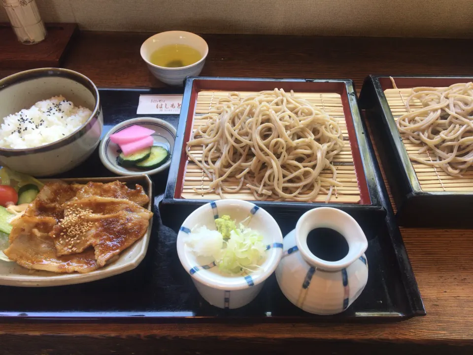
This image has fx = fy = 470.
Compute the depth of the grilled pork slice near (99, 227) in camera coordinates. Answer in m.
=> 0.439 m
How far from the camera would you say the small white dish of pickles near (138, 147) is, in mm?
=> 517 mm
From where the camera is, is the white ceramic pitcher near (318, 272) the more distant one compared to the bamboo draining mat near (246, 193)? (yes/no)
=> no
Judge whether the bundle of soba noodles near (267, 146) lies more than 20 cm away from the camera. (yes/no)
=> yes
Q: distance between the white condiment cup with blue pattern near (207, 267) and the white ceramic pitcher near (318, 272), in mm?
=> 92 mm
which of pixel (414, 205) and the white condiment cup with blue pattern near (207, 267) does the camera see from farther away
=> pixel (414, 205)
